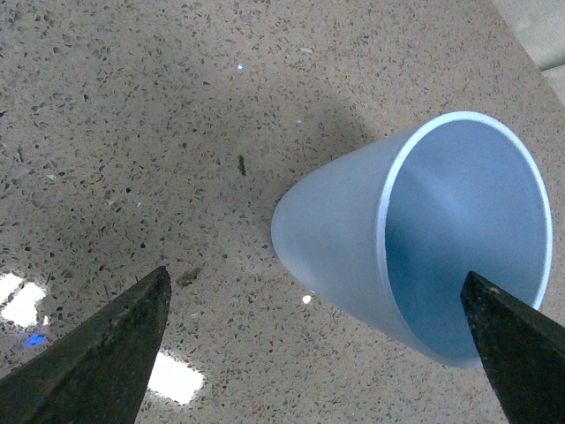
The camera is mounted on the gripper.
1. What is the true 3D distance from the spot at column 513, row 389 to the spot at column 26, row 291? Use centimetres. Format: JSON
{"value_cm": 17.0}
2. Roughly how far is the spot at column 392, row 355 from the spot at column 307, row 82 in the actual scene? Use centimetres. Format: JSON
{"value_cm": 17.7}
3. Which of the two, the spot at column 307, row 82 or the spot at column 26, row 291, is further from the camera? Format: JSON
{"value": "spot at column 307, row 82"}
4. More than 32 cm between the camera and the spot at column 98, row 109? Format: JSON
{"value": false}
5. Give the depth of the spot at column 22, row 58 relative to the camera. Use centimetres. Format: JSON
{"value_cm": 14.4}
